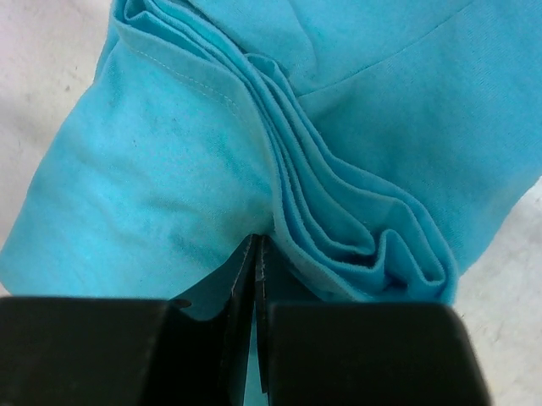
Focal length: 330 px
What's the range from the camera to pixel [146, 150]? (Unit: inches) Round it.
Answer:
6 inches.
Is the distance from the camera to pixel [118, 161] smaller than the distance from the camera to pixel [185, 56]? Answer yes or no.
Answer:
No.
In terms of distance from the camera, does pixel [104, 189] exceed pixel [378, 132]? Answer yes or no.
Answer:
Yes.
